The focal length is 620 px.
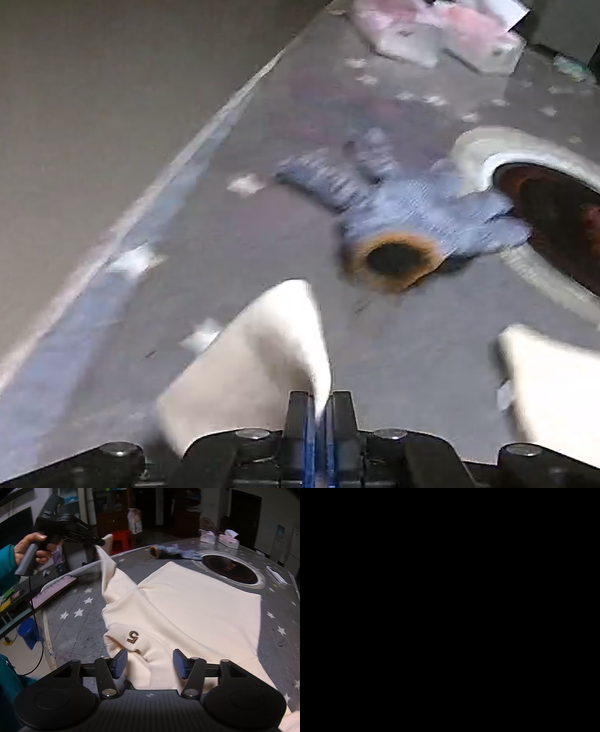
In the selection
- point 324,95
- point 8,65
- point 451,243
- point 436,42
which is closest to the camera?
point 451,243

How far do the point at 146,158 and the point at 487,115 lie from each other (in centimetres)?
116.3

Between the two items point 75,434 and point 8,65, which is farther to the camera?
point 8,65

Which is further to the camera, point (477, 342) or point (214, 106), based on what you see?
point (214, 106)

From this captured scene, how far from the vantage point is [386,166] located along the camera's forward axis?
0.466 m

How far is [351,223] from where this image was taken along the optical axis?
0.377 meters

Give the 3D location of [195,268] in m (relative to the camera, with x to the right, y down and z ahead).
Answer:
(-0.057, 0.013, 0.334)

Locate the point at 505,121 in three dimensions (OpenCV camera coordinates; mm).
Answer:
(237, -143, 677)

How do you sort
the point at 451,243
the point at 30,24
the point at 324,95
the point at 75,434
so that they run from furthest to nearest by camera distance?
1. the point at 30,24
2. the point at 324,95
3. the point at 451,243
4. the point at 75,434

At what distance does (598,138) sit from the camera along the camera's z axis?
76.0 cm

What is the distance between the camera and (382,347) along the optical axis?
1.077 ft

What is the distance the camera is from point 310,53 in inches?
25.51

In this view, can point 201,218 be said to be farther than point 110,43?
No

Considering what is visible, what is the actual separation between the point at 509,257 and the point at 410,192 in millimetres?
99

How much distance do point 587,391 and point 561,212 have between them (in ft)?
0.833

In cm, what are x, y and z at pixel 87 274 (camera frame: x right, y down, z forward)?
(-11.0, 1.5, 30.7)

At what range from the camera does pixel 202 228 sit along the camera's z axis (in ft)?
1.193

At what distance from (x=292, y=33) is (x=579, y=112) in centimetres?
209.3

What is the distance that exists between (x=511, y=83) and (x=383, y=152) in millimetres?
432

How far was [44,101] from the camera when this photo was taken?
1716mm

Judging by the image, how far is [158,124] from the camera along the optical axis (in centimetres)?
178.6

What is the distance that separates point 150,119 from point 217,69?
492mm

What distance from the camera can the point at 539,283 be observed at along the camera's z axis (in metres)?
0.428
